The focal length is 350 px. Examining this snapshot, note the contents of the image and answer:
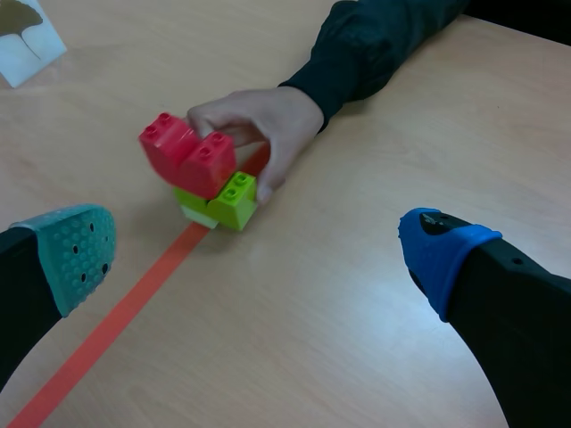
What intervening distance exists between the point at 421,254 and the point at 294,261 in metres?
0.227

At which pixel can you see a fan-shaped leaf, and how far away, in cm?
[18,20], 41.0 cm

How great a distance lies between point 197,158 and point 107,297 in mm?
160

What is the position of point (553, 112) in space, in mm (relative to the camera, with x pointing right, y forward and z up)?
(310, 406, 118)

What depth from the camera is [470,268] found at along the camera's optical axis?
8.3cm

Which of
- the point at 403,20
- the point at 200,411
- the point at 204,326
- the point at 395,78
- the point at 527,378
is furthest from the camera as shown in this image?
the point at 395,78

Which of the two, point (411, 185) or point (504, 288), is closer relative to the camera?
point (504, 288)

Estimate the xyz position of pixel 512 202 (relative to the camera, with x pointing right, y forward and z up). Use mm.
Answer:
(223, 348, 10)

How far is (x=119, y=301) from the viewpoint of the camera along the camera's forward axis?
305 mm

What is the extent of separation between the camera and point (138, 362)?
11.01 inches

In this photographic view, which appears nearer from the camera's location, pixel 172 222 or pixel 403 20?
pixel 172 222

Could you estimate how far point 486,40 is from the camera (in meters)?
0.476

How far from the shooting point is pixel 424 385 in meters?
0.268

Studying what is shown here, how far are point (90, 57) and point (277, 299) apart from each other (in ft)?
1.398

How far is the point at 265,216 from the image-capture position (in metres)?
0.346

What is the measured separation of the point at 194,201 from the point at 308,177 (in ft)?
0.408

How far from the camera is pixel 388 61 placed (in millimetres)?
362

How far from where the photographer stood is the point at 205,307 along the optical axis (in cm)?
30.2
